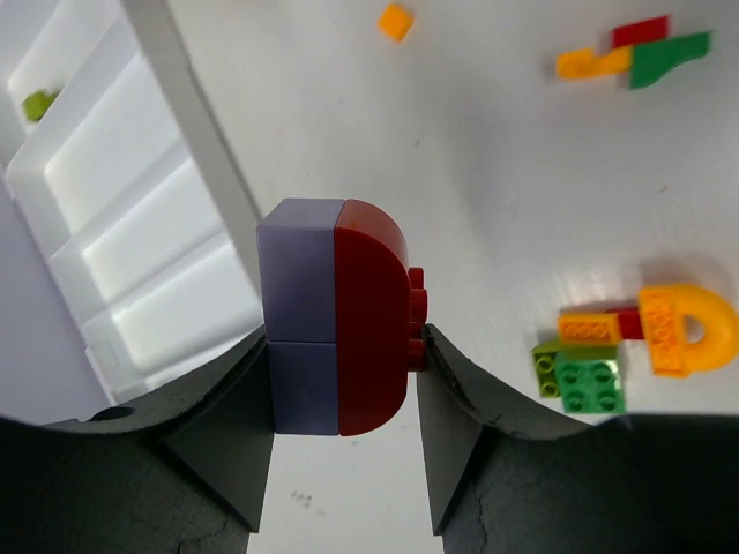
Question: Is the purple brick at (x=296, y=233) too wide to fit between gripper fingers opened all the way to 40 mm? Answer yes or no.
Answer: No

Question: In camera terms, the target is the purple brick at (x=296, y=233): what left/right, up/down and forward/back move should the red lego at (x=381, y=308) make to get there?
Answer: 21 mm left, 18 mm up and 6 mm back

